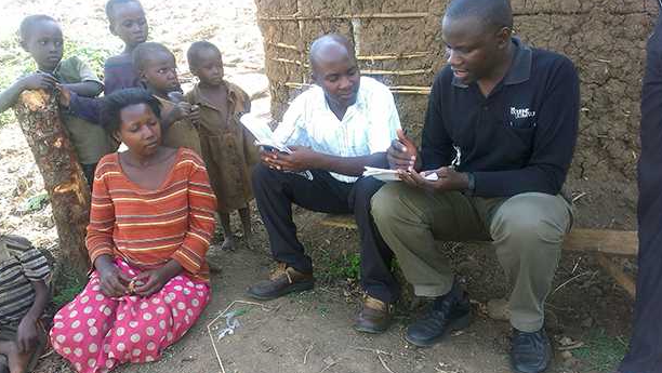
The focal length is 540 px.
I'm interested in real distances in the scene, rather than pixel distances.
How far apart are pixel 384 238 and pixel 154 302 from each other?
125 centimetres

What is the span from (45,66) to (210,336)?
6.64 ft

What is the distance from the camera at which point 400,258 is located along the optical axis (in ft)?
8.46

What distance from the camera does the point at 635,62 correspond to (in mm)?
3278

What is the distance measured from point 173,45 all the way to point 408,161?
316 inches

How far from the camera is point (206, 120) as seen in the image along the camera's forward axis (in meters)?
3.49

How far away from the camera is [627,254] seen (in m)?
2.53

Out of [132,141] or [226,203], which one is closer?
[132,141]

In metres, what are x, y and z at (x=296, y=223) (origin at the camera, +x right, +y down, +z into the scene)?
(-0.25, 0.27, 3.93)

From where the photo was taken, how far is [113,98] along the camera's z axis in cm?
286

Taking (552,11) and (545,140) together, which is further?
(552,11)

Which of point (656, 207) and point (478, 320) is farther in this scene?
point (478, 320)

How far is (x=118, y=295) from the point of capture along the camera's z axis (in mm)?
2847

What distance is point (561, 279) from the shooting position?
10.2ft

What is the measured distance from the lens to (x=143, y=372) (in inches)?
108

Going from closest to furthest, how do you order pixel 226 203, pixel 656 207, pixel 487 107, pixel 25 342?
pixel 656 207 → pixel 487 107 → pixel 25 342 → pixel 226 203

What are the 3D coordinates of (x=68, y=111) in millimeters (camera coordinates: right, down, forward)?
(-1603, -456, 3312)

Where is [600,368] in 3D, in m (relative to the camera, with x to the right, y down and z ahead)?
(1.24, 0.83, 2.49)

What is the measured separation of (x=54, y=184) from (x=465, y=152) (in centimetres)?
248

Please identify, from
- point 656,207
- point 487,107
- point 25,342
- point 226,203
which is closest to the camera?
point 656,207

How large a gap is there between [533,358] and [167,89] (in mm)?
2550

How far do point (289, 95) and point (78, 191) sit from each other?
1.74 m

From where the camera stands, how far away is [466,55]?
232 centimetres
